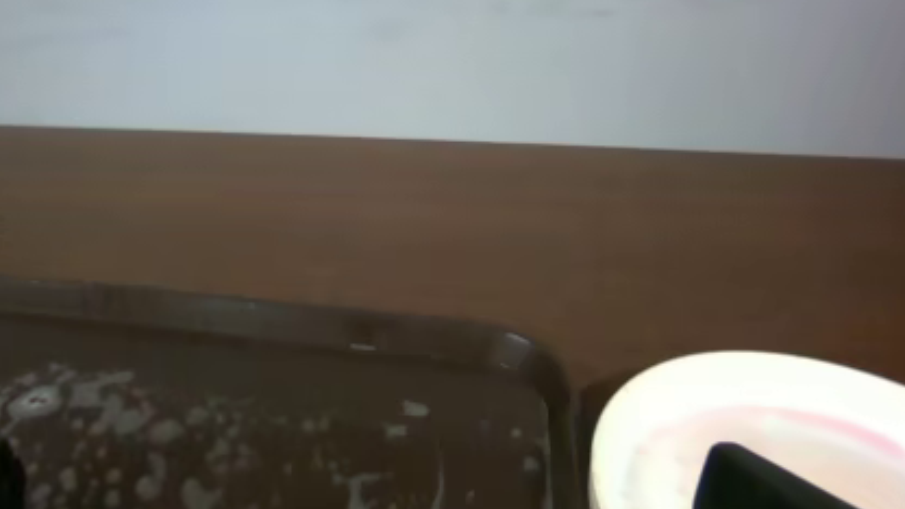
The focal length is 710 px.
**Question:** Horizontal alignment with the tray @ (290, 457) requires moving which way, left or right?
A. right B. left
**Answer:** B

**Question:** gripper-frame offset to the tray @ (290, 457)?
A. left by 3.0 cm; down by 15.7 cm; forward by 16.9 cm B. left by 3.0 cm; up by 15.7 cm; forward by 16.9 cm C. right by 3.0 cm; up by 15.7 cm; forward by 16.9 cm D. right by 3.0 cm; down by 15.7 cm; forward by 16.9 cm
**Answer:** A

